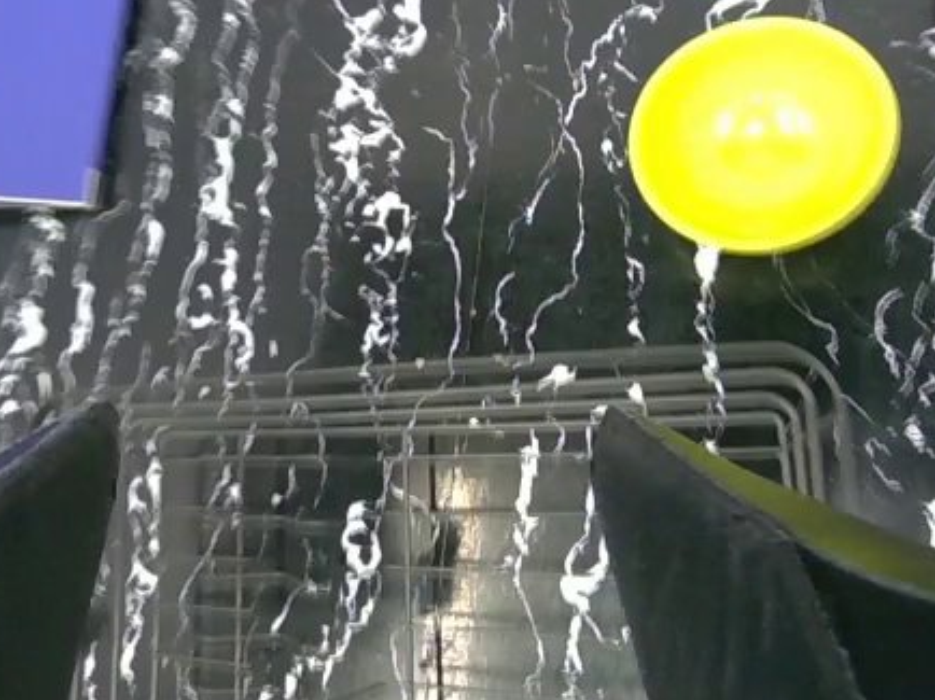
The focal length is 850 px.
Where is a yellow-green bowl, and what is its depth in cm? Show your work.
Position in the image: (763, 143)
Edges: (764, 18), (764, 253)
Size in the image = 253 - 18 = 235 px
Physical size ≈ 11.0 cm
Distance from the camera = focal length · physical size / size in the image = 850 · 11.0 / 235 = 39.8 cm
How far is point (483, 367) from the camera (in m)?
0.483
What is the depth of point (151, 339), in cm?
59.1
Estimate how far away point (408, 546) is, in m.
0.484
